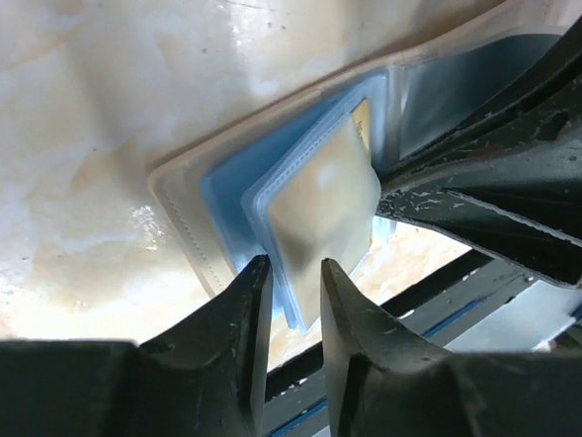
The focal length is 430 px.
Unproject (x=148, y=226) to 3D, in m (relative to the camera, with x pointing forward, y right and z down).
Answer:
(0.135, -0.045, 0.003)

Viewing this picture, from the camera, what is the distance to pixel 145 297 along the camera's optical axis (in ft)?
0.51

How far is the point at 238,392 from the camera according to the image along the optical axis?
0.09 m

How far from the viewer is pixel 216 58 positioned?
0.361ft

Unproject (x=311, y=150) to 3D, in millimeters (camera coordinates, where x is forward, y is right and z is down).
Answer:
(134, 7, -21)

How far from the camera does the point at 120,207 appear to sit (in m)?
0.12

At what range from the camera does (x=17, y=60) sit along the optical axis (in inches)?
3.45

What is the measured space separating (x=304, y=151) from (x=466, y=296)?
28.4 centimetres

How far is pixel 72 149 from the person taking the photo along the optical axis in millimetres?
106

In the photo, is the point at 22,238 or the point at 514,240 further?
the point at 514,240

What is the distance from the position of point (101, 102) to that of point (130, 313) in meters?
0.08

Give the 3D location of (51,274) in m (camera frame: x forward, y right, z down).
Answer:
(0.127, -0.071, 0.017)

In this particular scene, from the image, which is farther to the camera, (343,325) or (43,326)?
(43,326)

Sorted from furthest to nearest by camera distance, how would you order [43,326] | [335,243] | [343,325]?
1. [335,243]
2. [43,326]
3. [343,325]

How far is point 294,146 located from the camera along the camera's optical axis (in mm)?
135

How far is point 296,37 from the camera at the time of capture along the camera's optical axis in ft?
0.39

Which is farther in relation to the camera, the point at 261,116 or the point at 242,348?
the point at 261,116

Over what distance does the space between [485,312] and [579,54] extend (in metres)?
0.35

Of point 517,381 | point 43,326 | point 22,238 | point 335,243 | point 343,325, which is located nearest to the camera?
point 517,381

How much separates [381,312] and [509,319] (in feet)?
1.57

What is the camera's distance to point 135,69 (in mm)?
101

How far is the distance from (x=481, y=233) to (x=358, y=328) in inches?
3.78

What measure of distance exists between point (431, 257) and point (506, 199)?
0.447 feet
